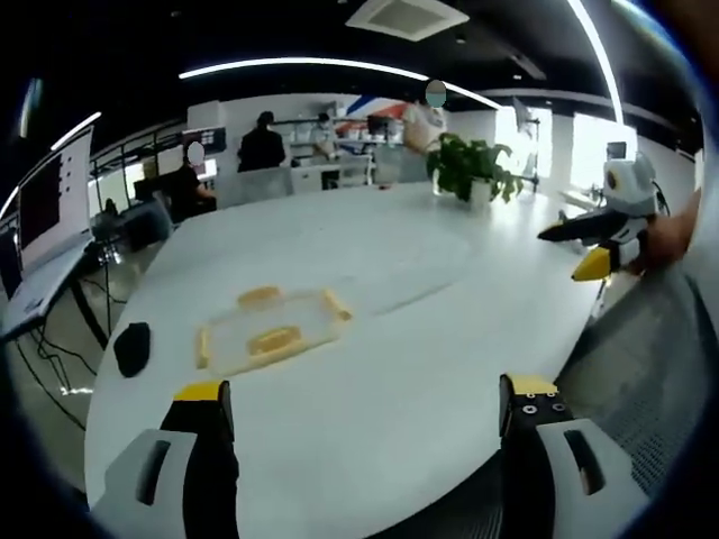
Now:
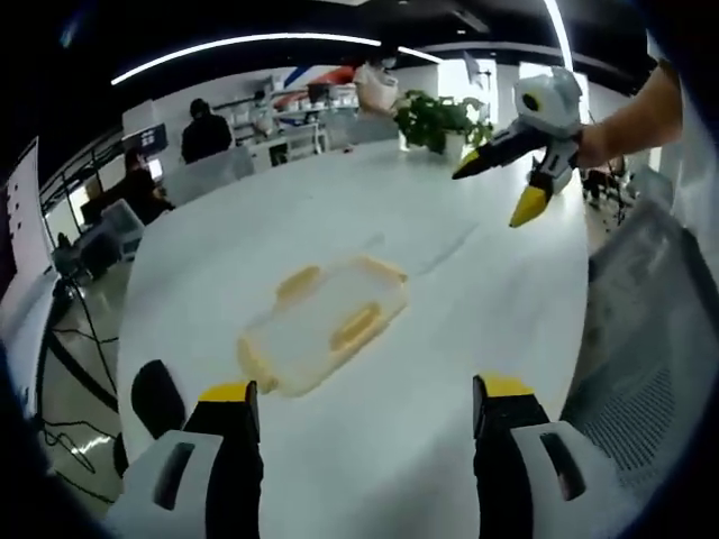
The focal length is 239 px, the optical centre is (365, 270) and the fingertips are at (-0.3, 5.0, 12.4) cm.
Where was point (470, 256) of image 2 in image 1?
[428, 308]
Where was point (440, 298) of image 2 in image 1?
[370, 340]
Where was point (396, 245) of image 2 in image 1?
[363, 285]
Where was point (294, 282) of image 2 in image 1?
[251, 295]
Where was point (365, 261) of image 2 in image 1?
[323, 294]
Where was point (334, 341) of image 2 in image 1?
[251, 347]
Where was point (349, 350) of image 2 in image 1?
[264, 359]
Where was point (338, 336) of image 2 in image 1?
[254, 344]
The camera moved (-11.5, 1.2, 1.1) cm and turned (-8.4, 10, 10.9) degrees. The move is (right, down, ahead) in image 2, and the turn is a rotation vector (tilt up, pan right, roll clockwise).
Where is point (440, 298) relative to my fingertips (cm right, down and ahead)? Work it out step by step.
Match in image 1: (370, 340)
Lens distortion: small
Corrected for the turn = (370, 340) rotated by (8.4, -10, -10.9) degrees = (338, 306)
Parallax in x = 338 - 440 = -102 px
Pixels from centre = 338 - 365 = -27 px
Depth = (focal length * move right - pixels from centre * move ahead) / parallax = (239 * (-11.5) - (-27) * 1.1) / (-102) = (-2748.5 - (-29.7)) / (-102) = -2718.8 / (-102) = 26.7 cm
Right of the camera ≈ 8.8 cm
Down from the camera ≈ 3.3 cm
Offset = (right, down, depth) - fingertips = (8.8, 3.3, 26.7) - (-0.3, 5.0, 12.4) = (9.1, -1.7, 14.3) cm
Is that point where the fingertips would close? no
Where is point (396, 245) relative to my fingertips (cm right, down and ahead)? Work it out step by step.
Match in image 1: (363, 285)
Lens distortion: small
Corrected for the turn = (363, 285) rotated by (8.4, -10, -10.9) degrees = (321, 254)
Parallax in x = 321 - 396 = -75 px
Pixels from centre = 321 - 365 = -44 px
Depth = (focal length * move right - pixels from centre * move ahead) / parallax = (239 * (-11.5) - (-44) * 1.1) / (-75) = (-2748.5 - (-48.4)) / (-75) = -2700.1 / (-75) = 36.0 cm
Right of the camera = (x - centre x) * depth / focal length = (396 - 365) * 36.0 / 239 = 4.7 cm
Down from the camera = (y - centre y) * depth / focal length = (245 - 270) * 36.0 / 239 = -3.8 cm
Offset = (right, down, depth) - fingertips = (4.7, -3.8, 36.0) - (-0.3, 5.0, 12.4) = (5.0, -8.8, 23.6) cm
Is that point where the fingertips would close? no
